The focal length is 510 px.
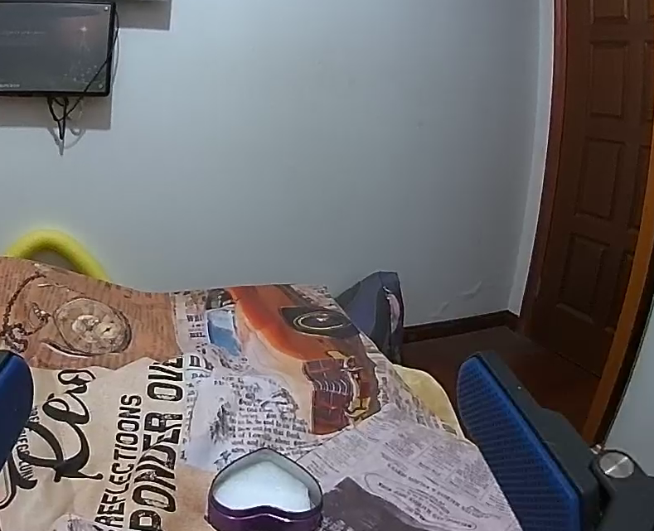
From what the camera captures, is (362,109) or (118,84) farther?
(362,109)

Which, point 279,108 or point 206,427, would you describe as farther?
point 279,108

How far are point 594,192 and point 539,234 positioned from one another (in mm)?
382

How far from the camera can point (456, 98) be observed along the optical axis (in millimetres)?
1979

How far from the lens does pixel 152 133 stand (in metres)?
1.49

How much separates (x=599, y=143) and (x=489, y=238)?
674 mm

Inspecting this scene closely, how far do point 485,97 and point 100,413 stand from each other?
79.27 inches

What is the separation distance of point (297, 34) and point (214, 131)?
0.44m

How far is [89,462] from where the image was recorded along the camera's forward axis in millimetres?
429

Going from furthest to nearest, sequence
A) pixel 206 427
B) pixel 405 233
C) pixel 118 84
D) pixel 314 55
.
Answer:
pixel 405 233 > pixel 314 55 > pixel 118 84 > pixel 206 427

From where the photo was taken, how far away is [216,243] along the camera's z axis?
1.70 metres

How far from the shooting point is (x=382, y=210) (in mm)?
1967

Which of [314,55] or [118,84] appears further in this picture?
[314,55]

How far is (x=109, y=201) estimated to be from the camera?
149.3 cm

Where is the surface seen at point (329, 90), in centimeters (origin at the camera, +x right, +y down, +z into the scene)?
(1.9, -60.9, 171.8)

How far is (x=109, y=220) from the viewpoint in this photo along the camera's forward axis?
151.1cm

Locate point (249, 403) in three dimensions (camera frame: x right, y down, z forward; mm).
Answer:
(-87, 162, 580)

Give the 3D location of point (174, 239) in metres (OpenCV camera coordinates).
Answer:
(-0.501, -0.082, 1.629)

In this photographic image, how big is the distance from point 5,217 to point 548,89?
229.4 cm

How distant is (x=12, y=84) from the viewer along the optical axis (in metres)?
1.19

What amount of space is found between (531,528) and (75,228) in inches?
63.88

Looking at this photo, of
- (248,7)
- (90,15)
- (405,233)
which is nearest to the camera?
(90,15)

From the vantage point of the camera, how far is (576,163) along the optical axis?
2047 millimetres
